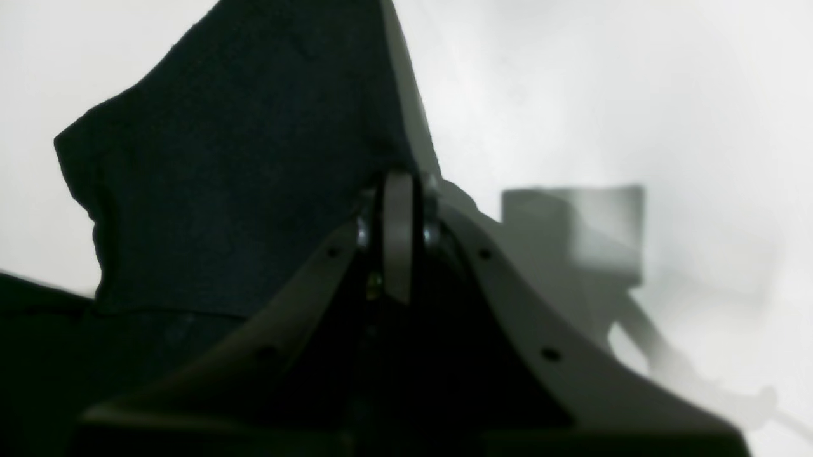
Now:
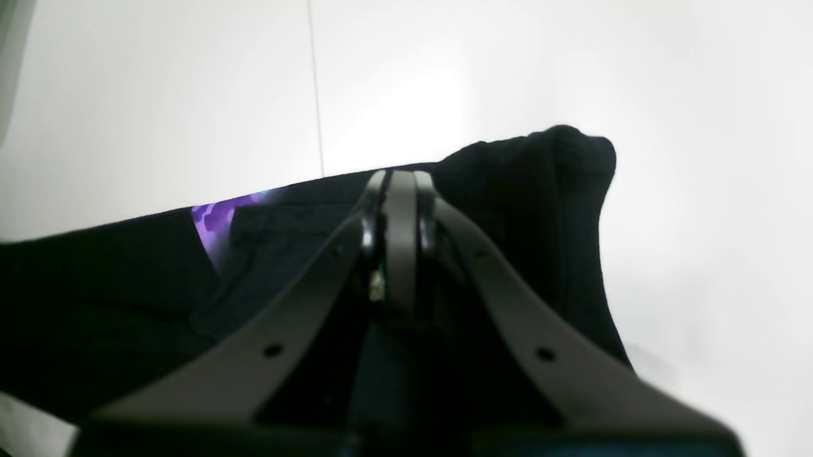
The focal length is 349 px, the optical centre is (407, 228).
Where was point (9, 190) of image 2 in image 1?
out of view
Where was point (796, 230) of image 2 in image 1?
out of view
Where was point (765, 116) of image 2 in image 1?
out of view
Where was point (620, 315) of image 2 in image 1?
out of view
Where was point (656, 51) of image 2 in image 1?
out of view
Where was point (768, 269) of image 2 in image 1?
out of view
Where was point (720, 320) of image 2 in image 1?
out of view
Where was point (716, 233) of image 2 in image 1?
out of view
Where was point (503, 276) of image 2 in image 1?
on the gripper
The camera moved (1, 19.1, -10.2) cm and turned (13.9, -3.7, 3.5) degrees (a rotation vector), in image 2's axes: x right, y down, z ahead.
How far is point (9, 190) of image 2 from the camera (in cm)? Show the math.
Match in image 1: out of view, so can't triangulate
Depth by eye ≈ 38.8 cm
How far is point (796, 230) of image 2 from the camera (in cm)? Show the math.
Match in image 1: out of view, so can't triangulate
Depth by eye ≈ 14.5 cm
